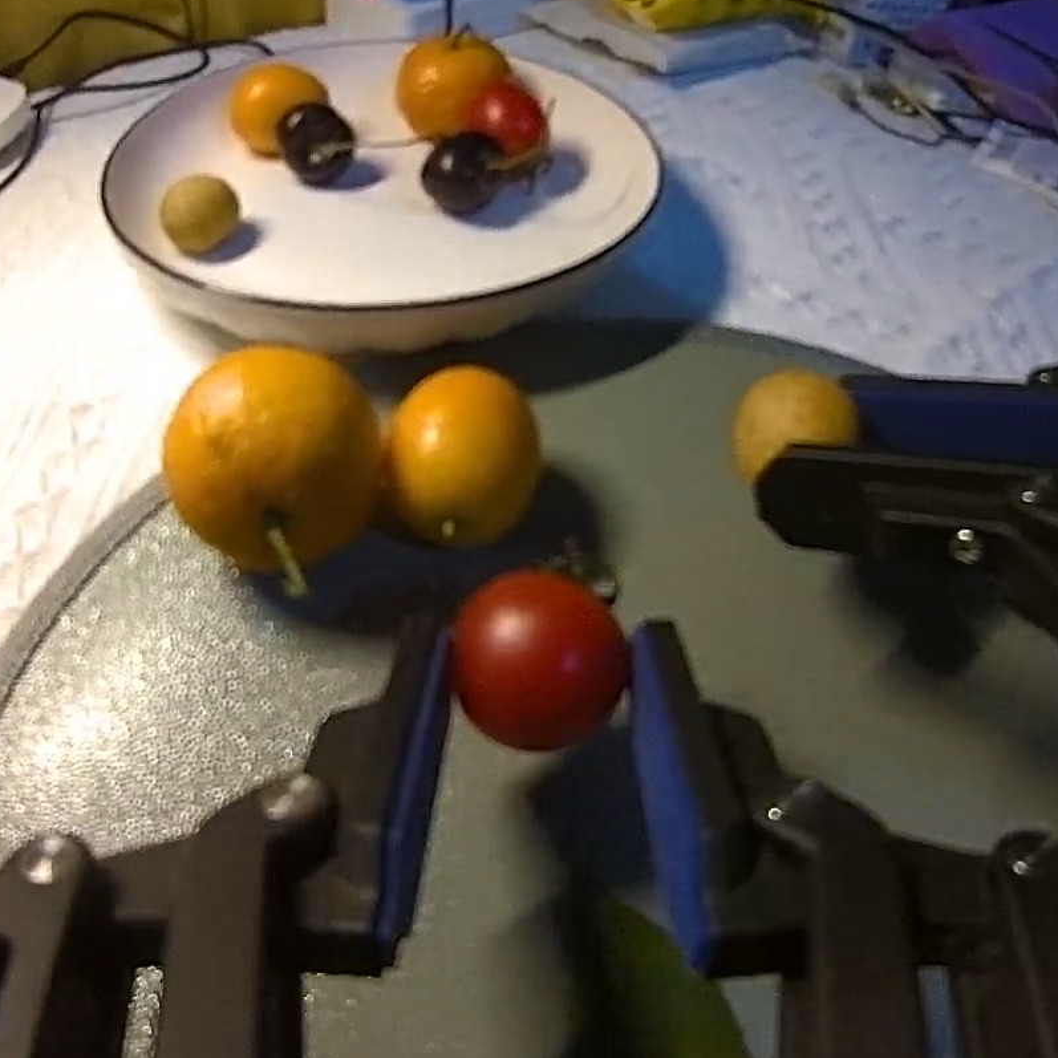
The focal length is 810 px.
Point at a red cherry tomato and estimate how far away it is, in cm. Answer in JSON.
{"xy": [542, 660], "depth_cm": 11.1}
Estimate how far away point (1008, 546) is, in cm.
10.1
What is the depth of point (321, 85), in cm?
26.4
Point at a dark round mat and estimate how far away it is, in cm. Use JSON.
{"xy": [170, 757], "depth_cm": 13.2}
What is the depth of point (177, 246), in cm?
22.0
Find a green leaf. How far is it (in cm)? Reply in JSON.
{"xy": [694, 1049], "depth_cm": 10.3}
